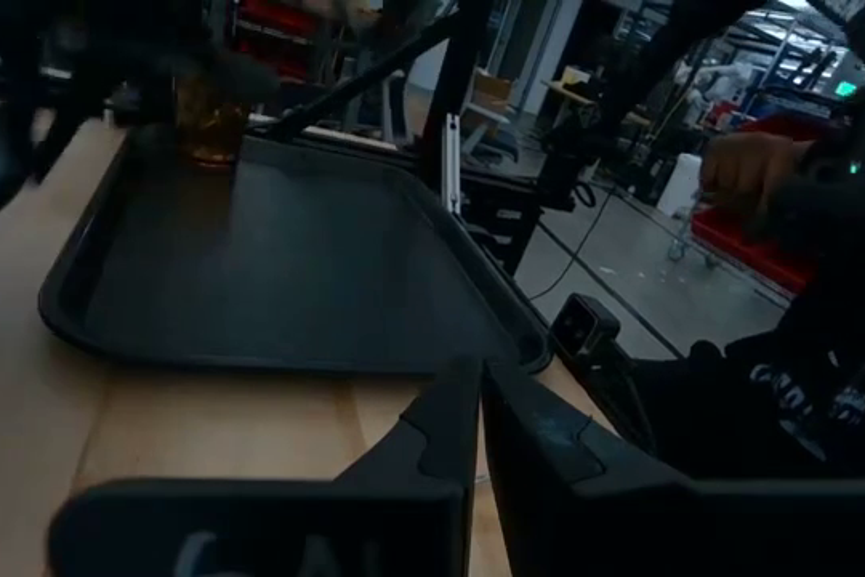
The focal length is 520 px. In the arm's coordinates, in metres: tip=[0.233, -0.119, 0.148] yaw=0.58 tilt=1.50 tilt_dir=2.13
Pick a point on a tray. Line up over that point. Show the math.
Tray: at (293, 265)
Spot straight below the gripper: below the image
Offset right in the image ~ -0.098 m
Offset up in the image ~ 0.326 m
Image right, in the arm's axes = (cos(yaw), sin(yaw)) = (cos(0.58), sin(0.58)) = (0.836, 0.548)
Image up, in the arm's axes = (-sin(yaw), cos(yaw)) = (-0.548, 0.836)
Move = offset right * image right + offset up * image up = -0.098 * (0.836, 0.548) + 0.326 * (-0.548, 0.836) = (-0.261, 0.219) m
Target = tip + move = (0.233, -0.119) + (-0.261, 0.219) = (-0.028, 0.100) m
Length of the move = sqrt((-0.261)**2 + 0.219**2) = 0.341 m
Lined up to begin with (within 0.02 m)? 0.341 >= 0.02, so no
